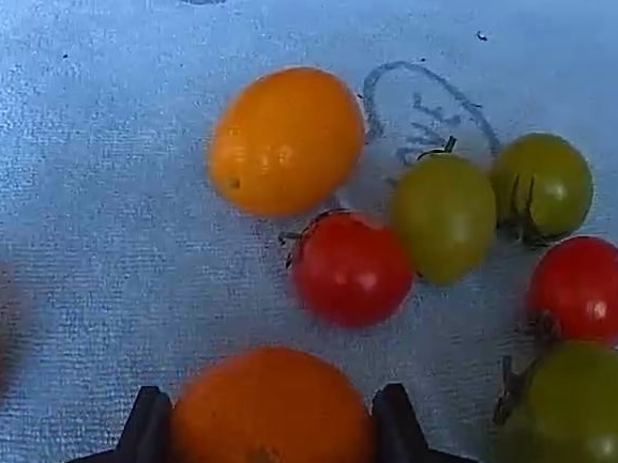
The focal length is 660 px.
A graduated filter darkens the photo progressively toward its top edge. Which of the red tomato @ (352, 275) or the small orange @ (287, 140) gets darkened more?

the small orange

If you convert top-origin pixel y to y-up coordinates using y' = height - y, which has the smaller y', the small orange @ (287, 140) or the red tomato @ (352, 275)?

the red tomato

